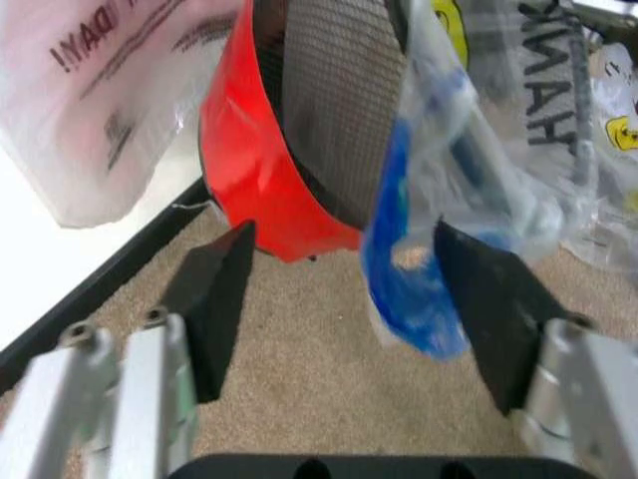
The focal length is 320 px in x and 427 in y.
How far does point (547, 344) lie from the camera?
82 millimetres

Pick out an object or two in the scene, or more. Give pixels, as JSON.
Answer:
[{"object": "garbage bag", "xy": [420, 248]}]

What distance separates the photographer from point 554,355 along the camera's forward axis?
0.080m

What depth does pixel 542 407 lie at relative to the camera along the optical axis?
84 mm

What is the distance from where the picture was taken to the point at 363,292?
0.524m

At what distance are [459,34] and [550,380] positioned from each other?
0.820 feet

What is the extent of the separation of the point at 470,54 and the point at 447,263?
20.4 centimetres

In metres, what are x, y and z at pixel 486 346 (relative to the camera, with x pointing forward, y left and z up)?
(0.103, -0.054, -0.025)

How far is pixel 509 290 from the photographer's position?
9.3 centimetres

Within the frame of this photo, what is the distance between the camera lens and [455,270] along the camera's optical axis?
12.2 cm

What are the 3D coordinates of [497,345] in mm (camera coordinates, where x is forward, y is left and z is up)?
(97, -54, -24)

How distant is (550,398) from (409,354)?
42.9cm

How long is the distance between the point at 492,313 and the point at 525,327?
0.015 meters

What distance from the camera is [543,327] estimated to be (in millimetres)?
84

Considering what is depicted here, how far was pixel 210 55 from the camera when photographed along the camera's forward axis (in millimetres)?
348
